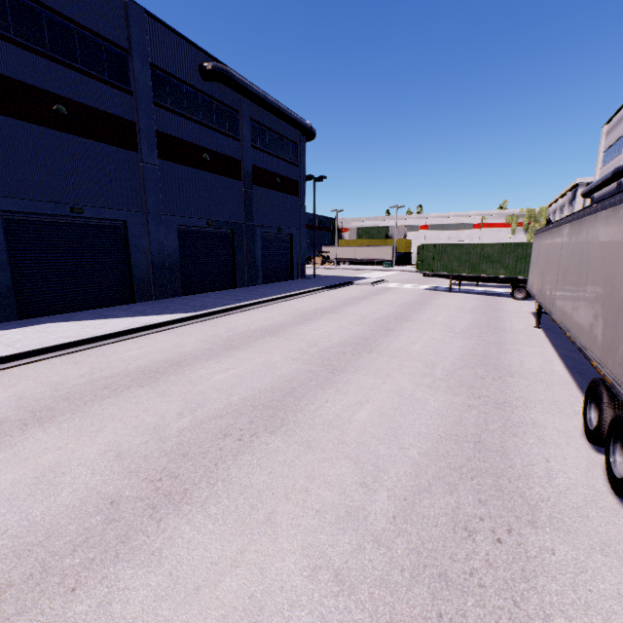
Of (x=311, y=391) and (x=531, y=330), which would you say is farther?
(x=531, y=330)

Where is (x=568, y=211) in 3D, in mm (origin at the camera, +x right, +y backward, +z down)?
(53832, -65375, -20940)

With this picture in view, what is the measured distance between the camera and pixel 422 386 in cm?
728

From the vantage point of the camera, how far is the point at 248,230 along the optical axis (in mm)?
24219

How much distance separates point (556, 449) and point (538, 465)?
688 mm

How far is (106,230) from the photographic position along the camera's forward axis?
15.9 metres

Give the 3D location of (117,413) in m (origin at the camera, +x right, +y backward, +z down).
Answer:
(-3.79, -6.08, 1.98)

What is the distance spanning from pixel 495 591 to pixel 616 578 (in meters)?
1.25

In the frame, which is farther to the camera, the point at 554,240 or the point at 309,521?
the point at 554,240

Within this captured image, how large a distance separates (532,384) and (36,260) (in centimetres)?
1869

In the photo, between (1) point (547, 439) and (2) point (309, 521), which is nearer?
(2) point (309, 521)

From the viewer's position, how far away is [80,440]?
521cm

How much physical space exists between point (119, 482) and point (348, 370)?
17.9 feet

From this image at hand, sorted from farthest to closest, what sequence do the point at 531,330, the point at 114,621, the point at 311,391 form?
the point at 531,330 → the point at 311,391 → the point at 114,621

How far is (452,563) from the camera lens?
3.18m

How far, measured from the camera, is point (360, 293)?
23.1m

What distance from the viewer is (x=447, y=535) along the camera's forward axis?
348cm

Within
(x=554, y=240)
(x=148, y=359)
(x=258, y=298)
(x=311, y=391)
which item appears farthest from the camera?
(x=258, y=298)

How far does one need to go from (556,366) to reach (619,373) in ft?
16.6

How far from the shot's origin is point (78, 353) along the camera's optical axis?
31.3ft

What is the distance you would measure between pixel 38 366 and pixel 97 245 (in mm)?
9137

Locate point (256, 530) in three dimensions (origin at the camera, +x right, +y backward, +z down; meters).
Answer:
(-0.63, -3.55, 2.49)

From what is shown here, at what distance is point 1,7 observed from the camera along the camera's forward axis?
11734 millimetres
